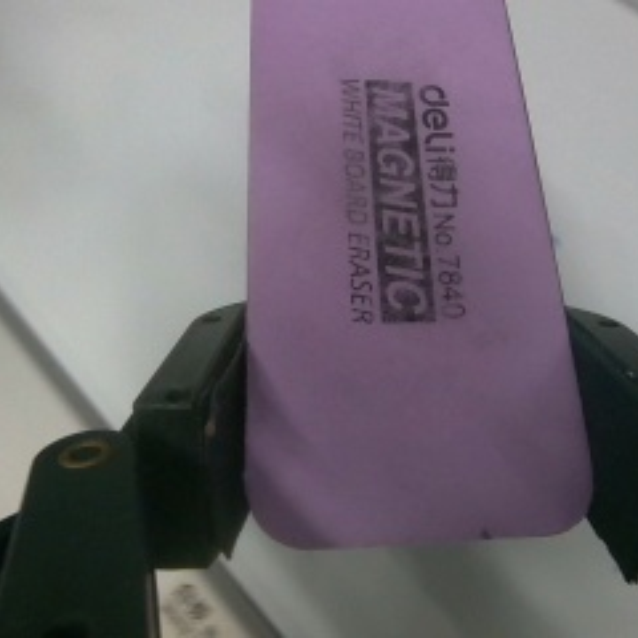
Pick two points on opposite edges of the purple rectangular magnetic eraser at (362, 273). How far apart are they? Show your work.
True size: about 4.3 cm
Edges: (251, 273), (554, 273)
Apparent size = 554 - 251 = 303 px
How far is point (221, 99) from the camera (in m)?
0.199
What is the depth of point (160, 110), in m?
0.197
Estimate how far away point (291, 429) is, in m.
0.076
